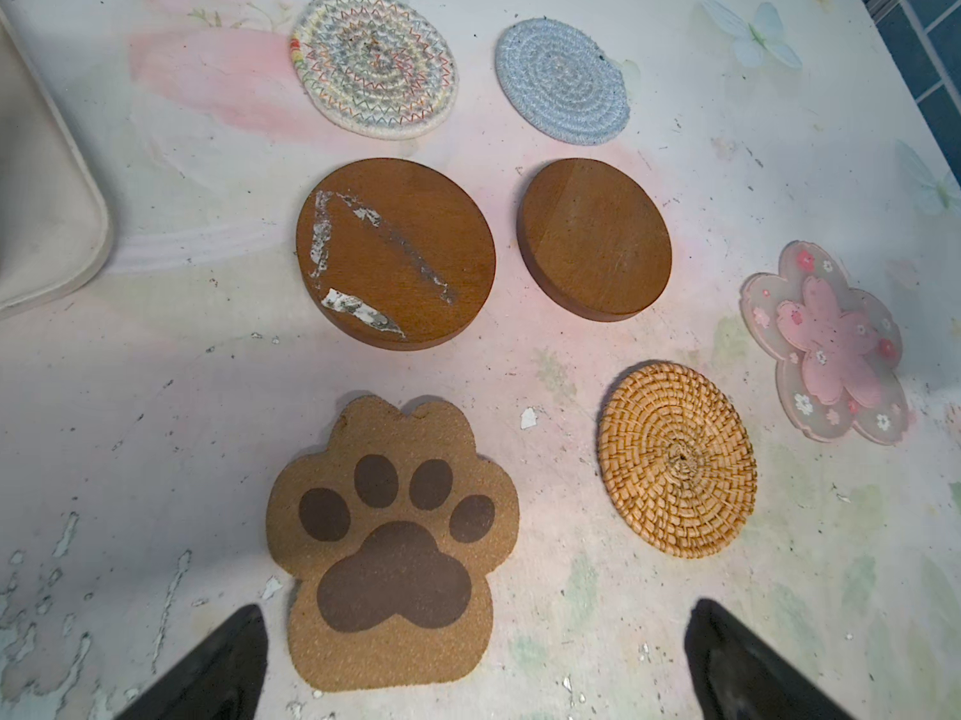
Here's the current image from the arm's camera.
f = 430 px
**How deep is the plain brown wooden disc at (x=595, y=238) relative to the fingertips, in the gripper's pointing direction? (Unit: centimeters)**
22.2 centimeters

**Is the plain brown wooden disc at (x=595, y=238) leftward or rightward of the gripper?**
right

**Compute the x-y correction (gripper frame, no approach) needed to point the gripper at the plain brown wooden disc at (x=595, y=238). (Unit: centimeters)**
right by 8.1 centimeters, up by 3.3 centimeters

